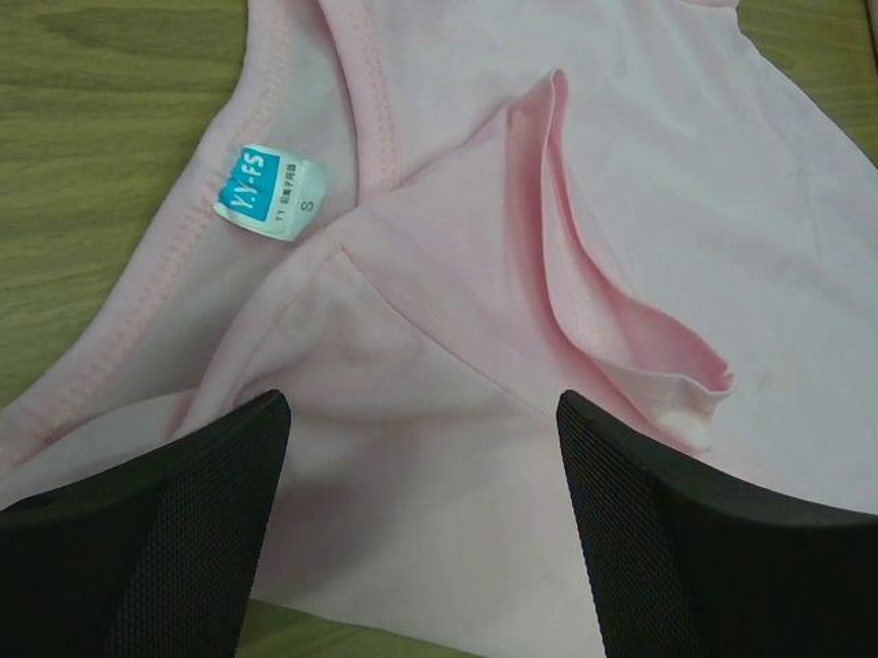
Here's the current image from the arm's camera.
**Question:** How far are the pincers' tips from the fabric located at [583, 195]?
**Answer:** 5.2 inches

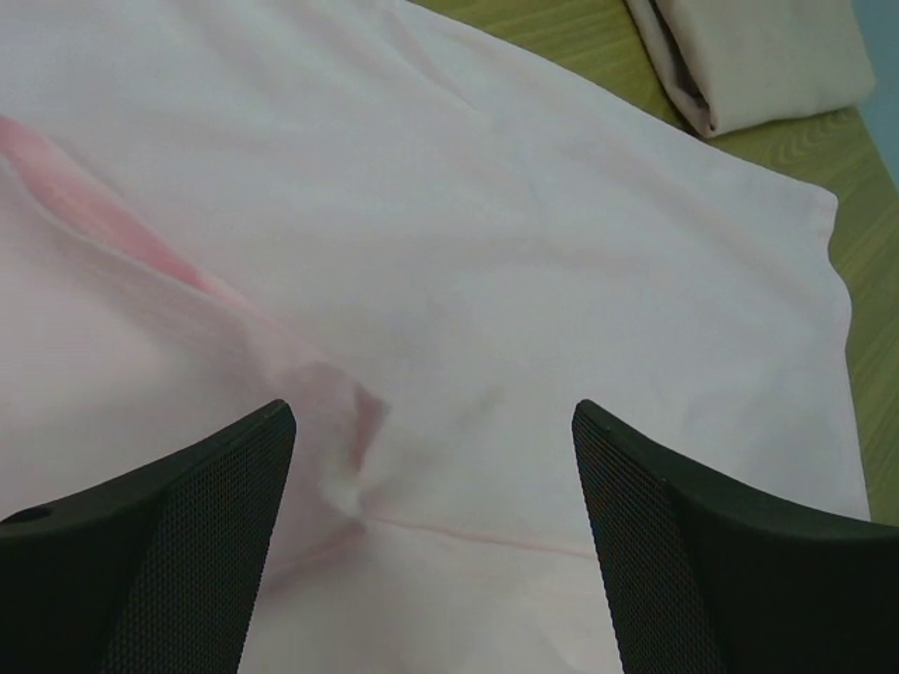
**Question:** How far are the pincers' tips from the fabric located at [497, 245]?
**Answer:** 4.9 inches

